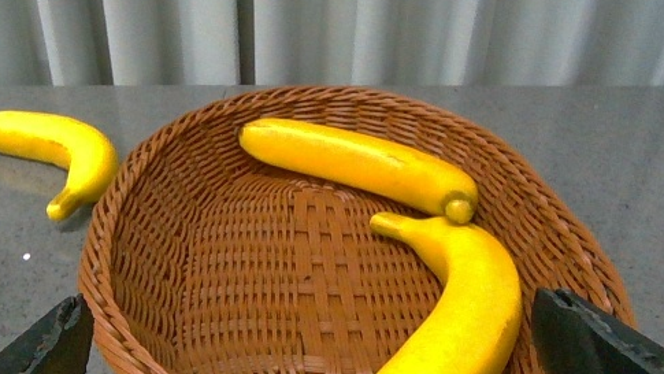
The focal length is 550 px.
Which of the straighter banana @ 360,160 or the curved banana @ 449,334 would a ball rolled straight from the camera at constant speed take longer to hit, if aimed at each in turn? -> The straighter banana.
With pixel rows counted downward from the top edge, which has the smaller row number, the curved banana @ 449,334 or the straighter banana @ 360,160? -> The straighter banana.
